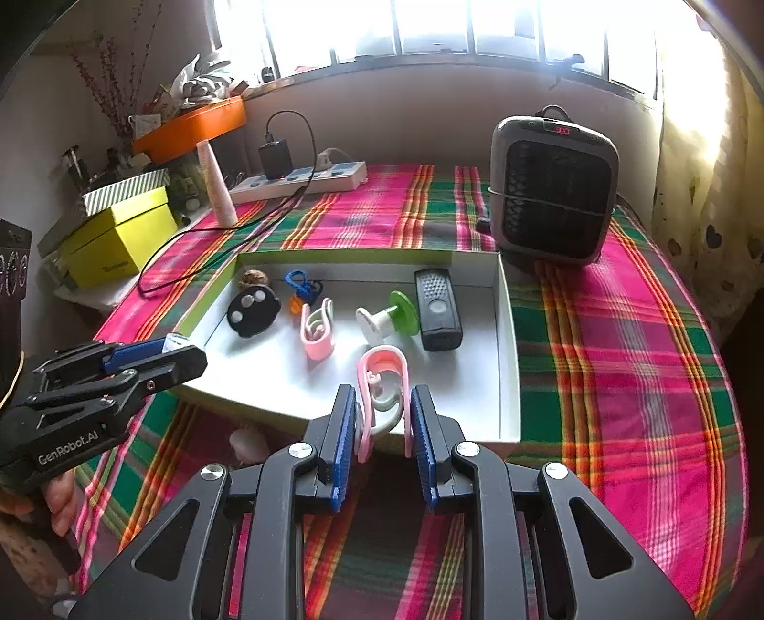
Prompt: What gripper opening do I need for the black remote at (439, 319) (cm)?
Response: 2.6

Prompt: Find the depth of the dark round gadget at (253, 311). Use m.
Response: 0.221

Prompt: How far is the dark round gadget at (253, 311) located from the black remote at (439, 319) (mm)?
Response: 144

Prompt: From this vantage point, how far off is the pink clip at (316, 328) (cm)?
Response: 20.2

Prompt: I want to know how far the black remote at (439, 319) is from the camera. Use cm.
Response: 18.6

